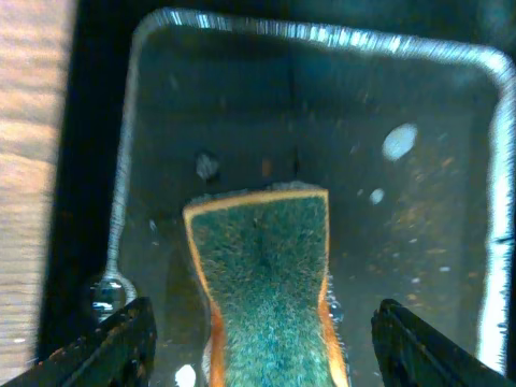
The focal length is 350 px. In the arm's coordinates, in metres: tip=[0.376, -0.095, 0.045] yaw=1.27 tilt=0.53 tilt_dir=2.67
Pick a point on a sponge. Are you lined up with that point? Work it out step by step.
Sponge: at (256, 231)
Going straight down, the gripper lands at: (255, 295)
Offset right in the picture ≈ 0.000 m
Offset up in the picture ≈ 0.022 m
Picture right, in the arm's axes = (cos(yaw), sin(yaw)) = (cos(1.27), sin(1.27)) = (0.296, 0.955)
Picture up, in the arm's axes = (-sin(yaw), cos(yaw)) = (-0.955, 0.296)
Move = offset right * picture right + offset up * picture up = 0.000 * (0.296, 0.955) + 0.022 * (-0.955, 0.296) = (-0.021, 0.007) m
Target = tip + move = (0.376, -0.095) + (-0.021, 0.007) = (0.355, -0.088) m
Distance to move = sqrt((-0.021)^2 + 0.007^2) = 0.022 m
Lined up (within 0.02 m)? 0.022 >= 0.02, so no
